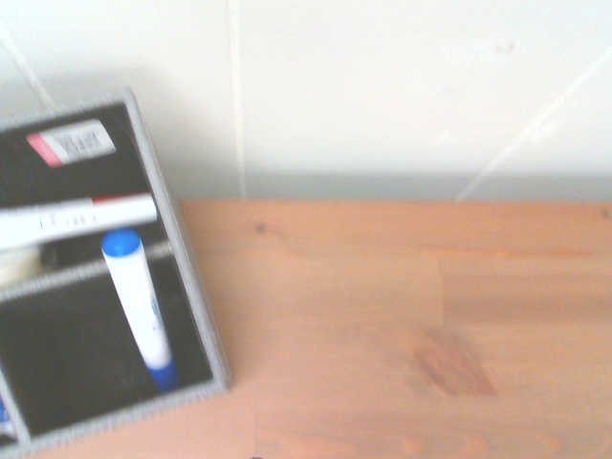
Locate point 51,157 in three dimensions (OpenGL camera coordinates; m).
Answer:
(-0.125, 0.033, -0.286)

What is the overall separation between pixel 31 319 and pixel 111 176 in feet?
0.285

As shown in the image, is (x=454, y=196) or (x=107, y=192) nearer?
(x=107, y=192)

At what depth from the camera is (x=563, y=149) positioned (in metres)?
0.416

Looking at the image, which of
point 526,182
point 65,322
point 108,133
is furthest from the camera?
point 526,182

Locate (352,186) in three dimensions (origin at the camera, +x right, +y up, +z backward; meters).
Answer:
(0.037, 0.030, -0.467)

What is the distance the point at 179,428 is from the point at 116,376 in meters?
0.050

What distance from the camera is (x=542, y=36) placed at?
0.286 metres

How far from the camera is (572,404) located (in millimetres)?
369

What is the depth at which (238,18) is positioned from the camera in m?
0.264

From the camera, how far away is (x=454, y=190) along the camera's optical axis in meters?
0.485

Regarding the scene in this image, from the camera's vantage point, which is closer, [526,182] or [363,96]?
[363,96]

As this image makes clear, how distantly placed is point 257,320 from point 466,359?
135 mm

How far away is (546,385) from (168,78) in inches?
11.60

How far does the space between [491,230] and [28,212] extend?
288 mm

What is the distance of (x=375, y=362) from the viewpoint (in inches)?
14.38

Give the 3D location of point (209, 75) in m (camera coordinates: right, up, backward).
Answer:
(-0.051, 0.079, -0.307)

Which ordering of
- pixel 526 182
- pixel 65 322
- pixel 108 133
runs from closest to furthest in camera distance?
pixel 108 133 → pixel 65 322 → pixel 526 182

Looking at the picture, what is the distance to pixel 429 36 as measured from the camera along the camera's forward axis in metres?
0.283

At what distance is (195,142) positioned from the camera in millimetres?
383

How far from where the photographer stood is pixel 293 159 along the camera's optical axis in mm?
413

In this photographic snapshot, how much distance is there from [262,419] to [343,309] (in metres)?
0.084
